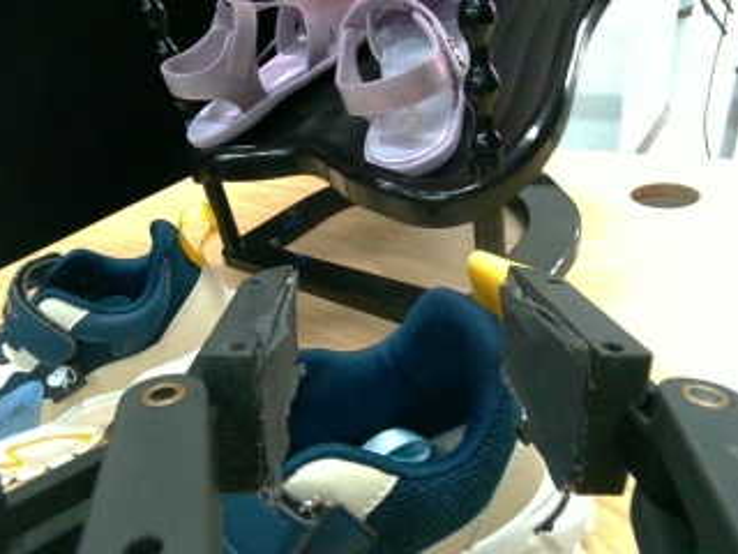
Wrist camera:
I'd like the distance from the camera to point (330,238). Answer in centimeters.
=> Approximately 45 centimeters
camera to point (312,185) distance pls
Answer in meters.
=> Approximately 0.56 meters
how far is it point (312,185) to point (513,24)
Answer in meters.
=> Approximately 0.30 meters
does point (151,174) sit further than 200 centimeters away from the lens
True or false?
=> False
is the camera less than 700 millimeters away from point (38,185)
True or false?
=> False
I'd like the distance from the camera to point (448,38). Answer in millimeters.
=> Approximately 246 millimeters
